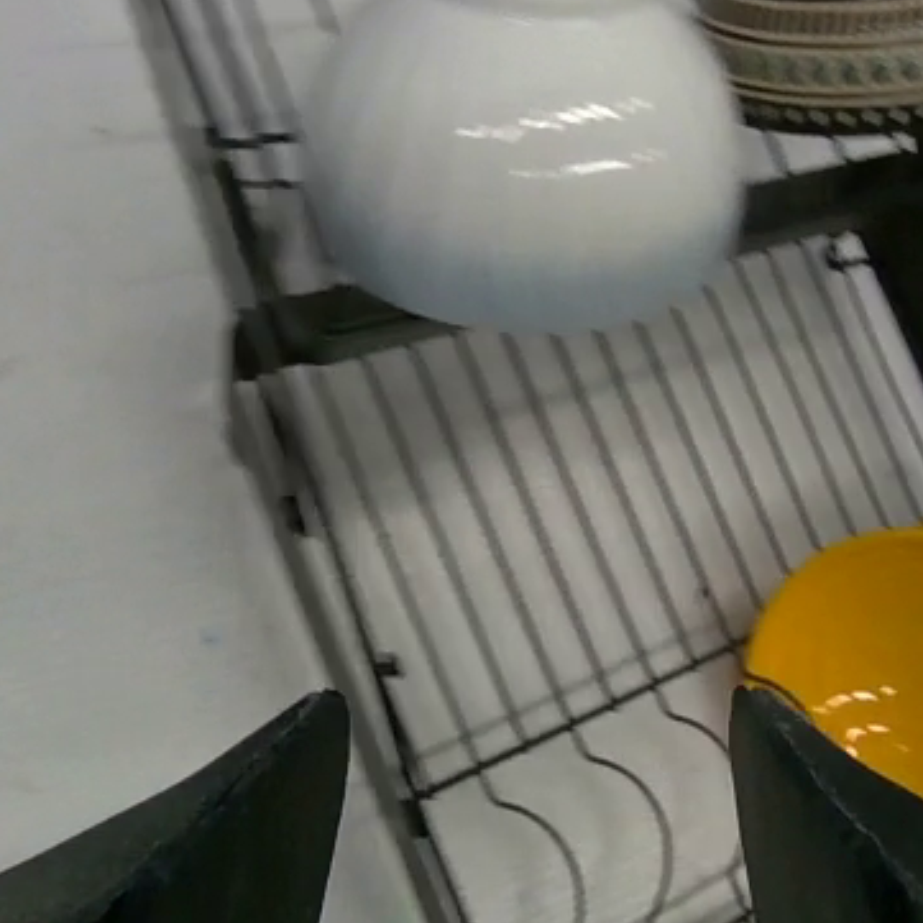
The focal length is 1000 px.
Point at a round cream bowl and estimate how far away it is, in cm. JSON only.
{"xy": [520, 116], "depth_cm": 21.9}
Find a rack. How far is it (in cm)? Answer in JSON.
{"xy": [538, 538], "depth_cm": 37.4}
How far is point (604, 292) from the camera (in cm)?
23.9
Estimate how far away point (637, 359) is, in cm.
40.3
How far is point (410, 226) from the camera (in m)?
0.220
